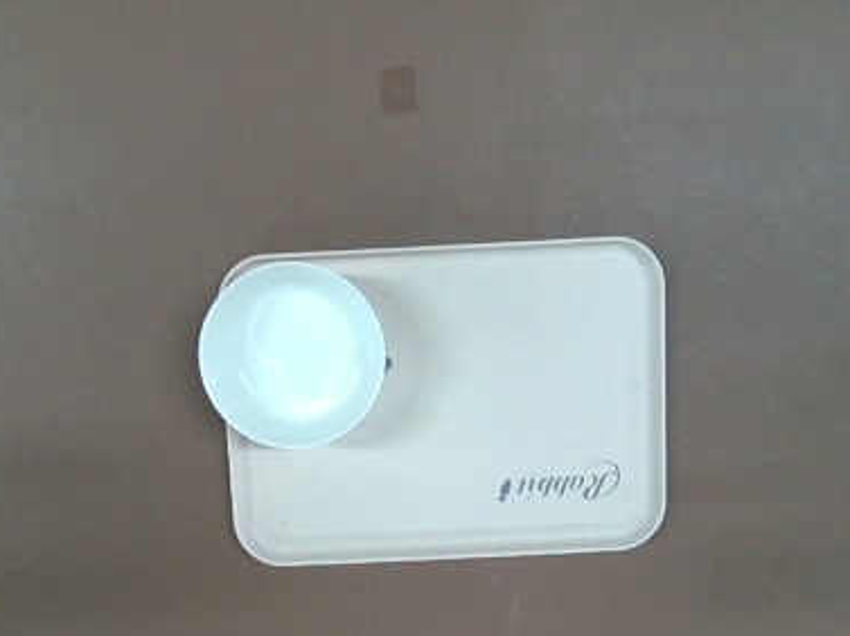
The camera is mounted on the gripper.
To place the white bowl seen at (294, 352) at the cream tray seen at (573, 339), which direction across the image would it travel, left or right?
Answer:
right
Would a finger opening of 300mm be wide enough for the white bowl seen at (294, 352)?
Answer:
yes
